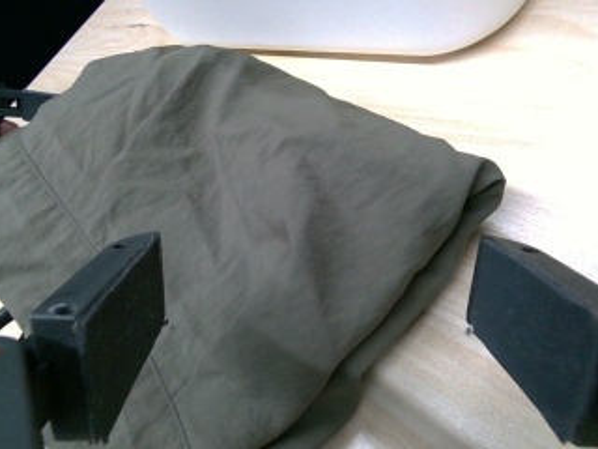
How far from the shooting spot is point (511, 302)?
0.084m

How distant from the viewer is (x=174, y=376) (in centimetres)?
12.9

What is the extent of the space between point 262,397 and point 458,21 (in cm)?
15.0

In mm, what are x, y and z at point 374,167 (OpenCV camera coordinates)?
(24, -18, 130)

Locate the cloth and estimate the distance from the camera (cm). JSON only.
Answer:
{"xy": [238, 178], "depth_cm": 15.9}

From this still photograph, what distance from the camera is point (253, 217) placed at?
0.146m

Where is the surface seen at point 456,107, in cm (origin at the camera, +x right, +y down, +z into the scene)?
(6.1, -4.5, 16.0)

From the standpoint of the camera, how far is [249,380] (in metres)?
0.115

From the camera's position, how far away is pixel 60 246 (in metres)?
0.173

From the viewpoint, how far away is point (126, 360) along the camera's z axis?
7.5cm

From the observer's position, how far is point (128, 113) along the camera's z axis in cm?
19.6

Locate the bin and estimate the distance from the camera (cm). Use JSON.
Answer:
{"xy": [329, 25], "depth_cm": 18.8}

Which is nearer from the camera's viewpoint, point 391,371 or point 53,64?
point 391,371

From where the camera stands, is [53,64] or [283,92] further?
[53,64]

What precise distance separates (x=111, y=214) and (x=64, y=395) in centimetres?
12.6

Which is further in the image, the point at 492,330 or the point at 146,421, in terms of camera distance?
the point at 146,421

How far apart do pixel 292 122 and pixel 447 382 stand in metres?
0.103

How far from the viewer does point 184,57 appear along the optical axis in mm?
200

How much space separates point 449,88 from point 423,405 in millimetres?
120
